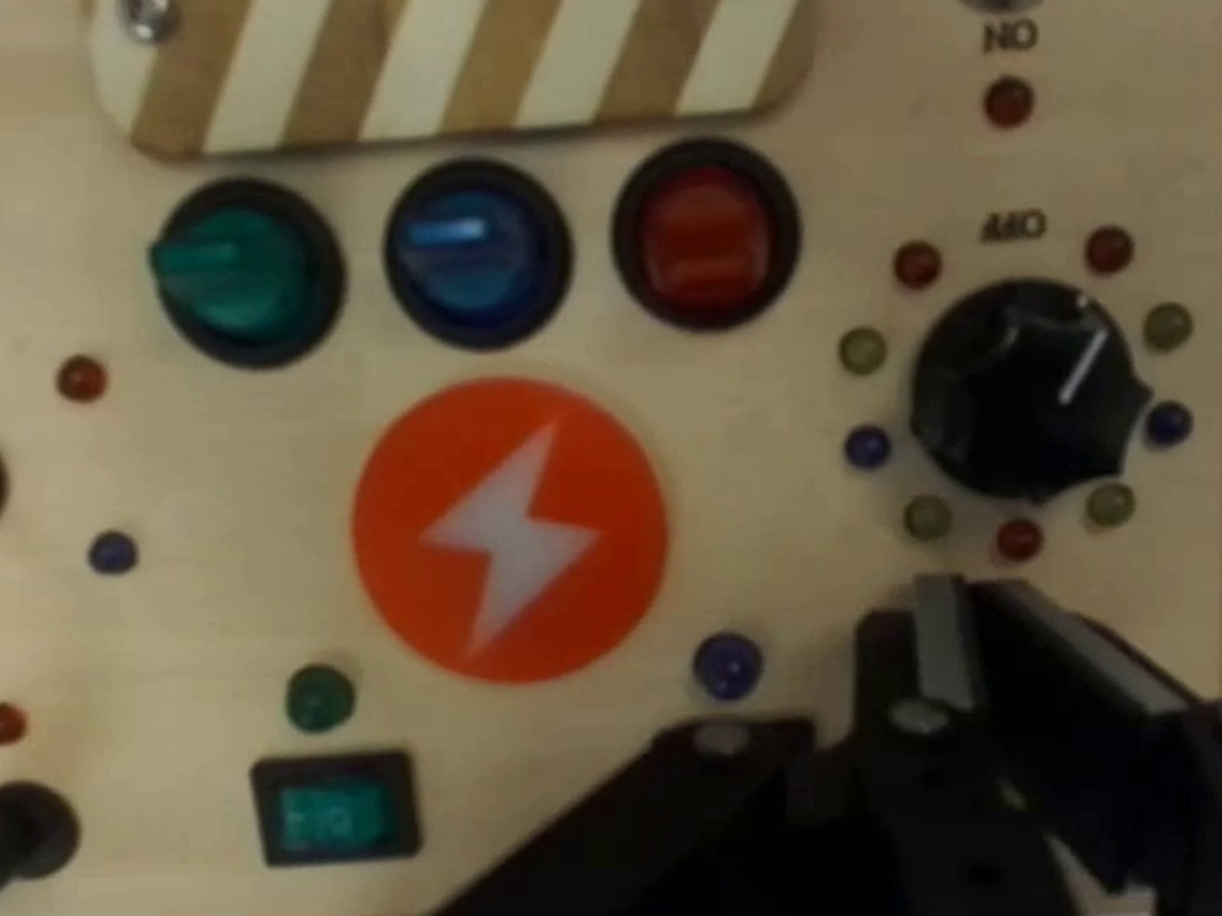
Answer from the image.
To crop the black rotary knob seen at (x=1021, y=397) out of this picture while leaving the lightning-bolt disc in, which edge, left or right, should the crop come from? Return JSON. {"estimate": "right"}
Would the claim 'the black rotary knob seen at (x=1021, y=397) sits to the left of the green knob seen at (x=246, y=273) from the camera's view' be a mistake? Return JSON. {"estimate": "yes"}
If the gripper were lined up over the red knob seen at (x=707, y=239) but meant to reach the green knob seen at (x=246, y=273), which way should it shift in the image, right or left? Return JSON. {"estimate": "left"}
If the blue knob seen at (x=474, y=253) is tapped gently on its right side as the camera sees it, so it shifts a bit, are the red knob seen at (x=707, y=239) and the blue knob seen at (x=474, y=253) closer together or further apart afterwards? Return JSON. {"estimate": "further apart"}
